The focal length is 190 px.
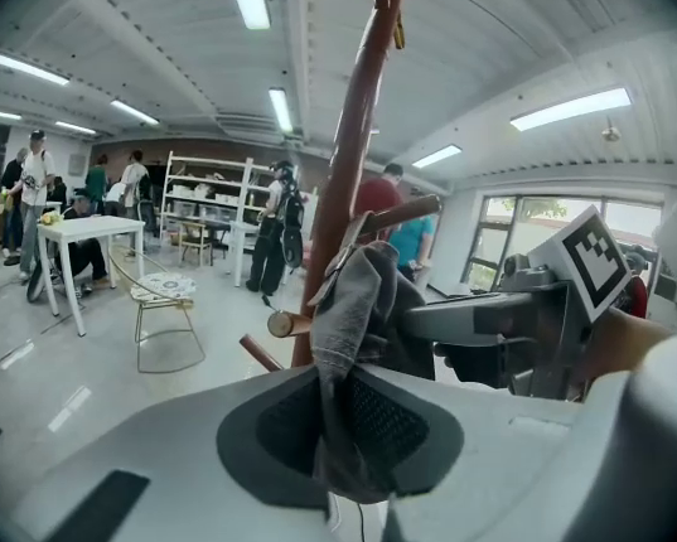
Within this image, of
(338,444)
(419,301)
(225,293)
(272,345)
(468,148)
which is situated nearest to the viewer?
(338,444)

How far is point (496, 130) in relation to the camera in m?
1.785

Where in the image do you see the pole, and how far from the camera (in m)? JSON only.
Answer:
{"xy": [346, 183], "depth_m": 0.159}

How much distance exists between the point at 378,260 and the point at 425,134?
11.793 ft

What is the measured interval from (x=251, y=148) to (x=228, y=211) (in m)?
1.525

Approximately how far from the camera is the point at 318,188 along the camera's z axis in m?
3.972

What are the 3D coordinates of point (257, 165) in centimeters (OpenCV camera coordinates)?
(-168.1, -218.7, 347.9)

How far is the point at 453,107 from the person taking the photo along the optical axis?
1731 mm

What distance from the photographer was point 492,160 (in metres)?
2.549

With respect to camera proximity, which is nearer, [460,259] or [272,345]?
[272,345]

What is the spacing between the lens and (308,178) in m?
3.920

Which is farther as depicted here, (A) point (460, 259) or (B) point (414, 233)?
(A) point (460, 259)

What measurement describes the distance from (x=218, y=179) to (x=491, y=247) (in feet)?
19.396

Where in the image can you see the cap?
(358,310)

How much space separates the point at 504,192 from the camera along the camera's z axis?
2.912 metres

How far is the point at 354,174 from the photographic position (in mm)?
158

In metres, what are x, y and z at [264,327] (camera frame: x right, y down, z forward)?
(-0.692, 0.525, 1.674)

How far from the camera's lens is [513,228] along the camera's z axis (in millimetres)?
2864

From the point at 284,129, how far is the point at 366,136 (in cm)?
357.6
